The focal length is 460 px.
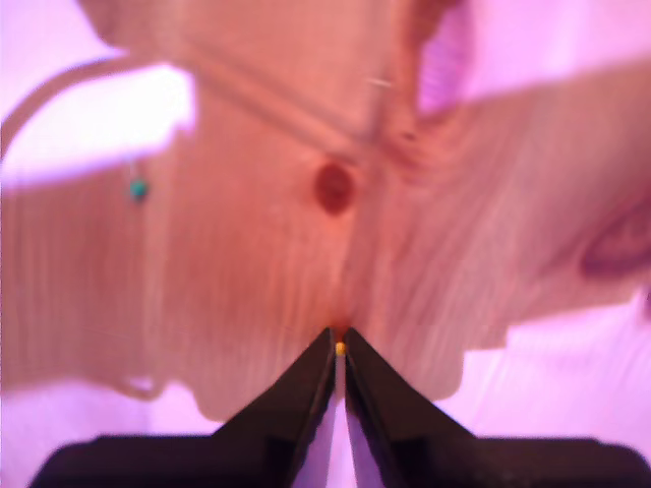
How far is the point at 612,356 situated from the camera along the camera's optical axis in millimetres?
146

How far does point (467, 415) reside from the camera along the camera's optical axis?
0.481ft

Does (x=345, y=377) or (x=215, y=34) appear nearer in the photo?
(x=215, y=34)

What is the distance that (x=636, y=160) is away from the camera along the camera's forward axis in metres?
0.126

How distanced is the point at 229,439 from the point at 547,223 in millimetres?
106

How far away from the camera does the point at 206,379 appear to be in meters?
0.130

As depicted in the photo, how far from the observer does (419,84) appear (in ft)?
0.367

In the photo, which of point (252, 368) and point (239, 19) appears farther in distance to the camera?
point (252, 368)

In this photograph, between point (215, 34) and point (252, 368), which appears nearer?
point (215, 34)

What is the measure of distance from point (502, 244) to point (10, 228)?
0.413 ft

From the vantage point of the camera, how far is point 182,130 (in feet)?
0.355

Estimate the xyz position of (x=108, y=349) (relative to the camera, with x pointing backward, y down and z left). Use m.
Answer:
(-0.124, 0.027, 0.060)

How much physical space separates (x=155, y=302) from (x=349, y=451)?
76 mm

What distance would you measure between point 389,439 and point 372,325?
0.056 meters

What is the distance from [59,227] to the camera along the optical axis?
0.112m

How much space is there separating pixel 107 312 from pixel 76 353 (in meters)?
0.015

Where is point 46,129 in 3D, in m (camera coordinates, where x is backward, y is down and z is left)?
(-0.104, -0.026, 0.065)

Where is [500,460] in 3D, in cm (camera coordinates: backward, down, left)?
(-5.4, 2.5, -2.0)

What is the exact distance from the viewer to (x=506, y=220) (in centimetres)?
12.6

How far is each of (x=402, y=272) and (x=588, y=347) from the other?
0.067 meters

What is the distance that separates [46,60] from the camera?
0.327 ft
